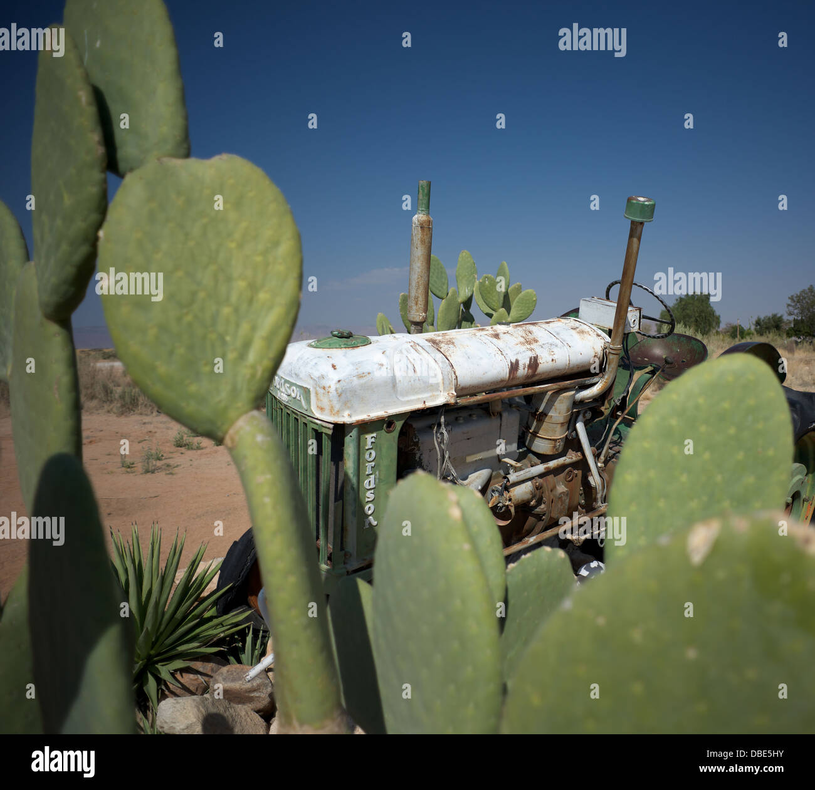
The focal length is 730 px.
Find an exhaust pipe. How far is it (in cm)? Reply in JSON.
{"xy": [624, 297], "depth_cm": 229.0}
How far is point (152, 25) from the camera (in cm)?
104.8
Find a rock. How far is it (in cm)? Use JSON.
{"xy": [207, 717], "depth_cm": 180.1}
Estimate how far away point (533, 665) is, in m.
0.851
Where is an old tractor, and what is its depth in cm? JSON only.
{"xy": [475, 413], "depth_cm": 234.1}
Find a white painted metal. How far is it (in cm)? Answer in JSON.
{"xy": [434, 367], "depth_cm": 214.9}
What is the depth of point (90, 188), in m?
1.016
